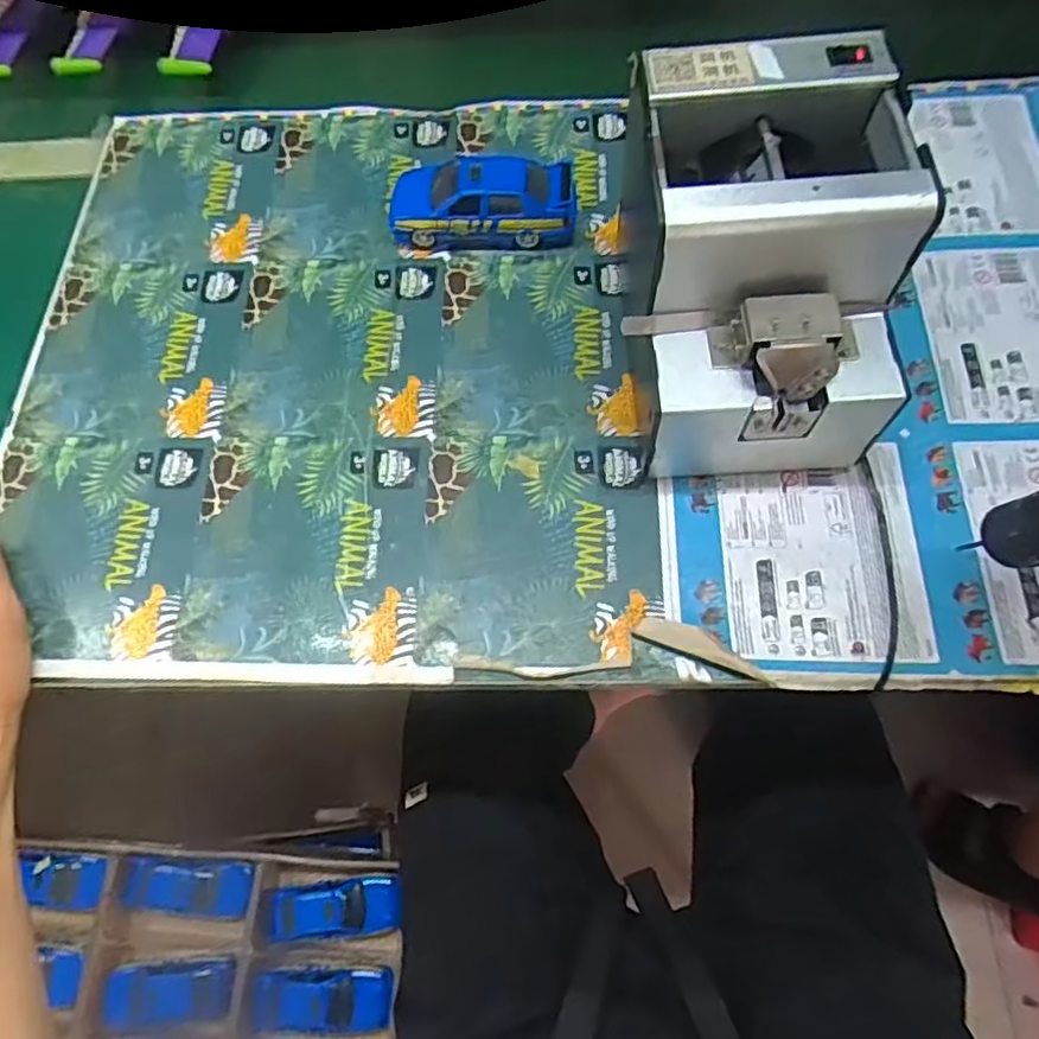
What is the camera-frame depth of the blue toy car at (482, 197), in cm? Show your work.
Edge pixels: (389, 204), (576, 201)
Physical size parallel to the image plane ≈ 13.0 cm
Size in the image = √((576 - 389)² + (204 - 201)²) = 187 px
Focal length ≈ 700 px
Distance = focal length · physical size / size in the image = 700 · 13.0 / 187 = 48.7 cm
